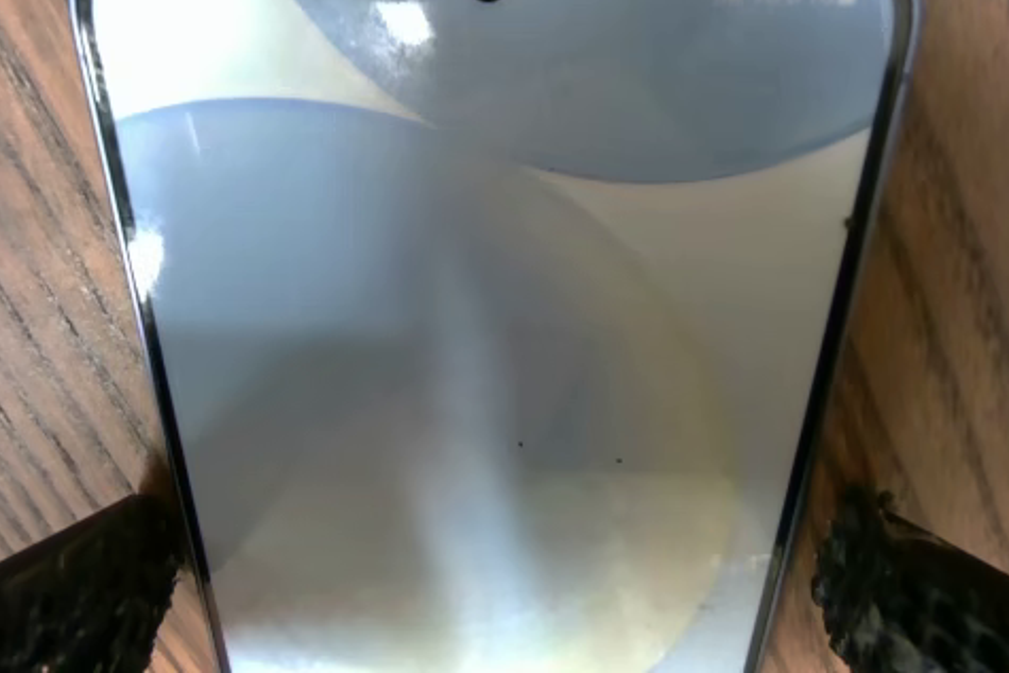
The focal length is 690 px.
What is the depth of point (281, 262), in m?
0.079
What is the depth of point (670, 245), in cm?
7.8
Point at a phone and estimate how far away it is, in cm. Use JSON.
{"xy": [493, 139], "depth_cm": 7.3}
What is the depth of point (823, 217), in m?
0.077
